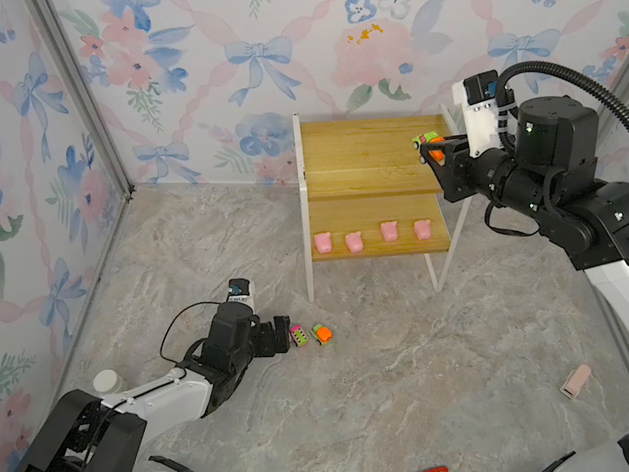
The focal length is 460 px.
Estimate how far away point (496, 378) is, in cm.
90.3
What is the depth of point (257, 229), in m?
1.14
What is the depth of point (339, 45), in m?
0.96
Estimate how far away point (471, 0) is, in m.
0.89
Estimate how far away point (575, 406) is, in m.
0.87
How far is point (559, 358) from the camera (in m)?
0.93
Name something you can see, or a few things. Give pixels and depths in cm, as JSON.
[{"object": "green orange mixer toy truck", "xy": [323, 334], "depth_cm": 93.3}]
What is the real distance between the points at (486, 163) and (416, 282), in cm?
54.7
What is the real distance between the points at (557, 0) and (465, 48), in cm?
18.2
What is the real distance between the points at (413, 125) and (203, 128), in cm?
52.6
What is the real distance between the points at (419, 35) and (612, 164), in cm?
55.2
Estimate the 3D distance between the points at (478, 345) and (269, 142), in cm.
67.7
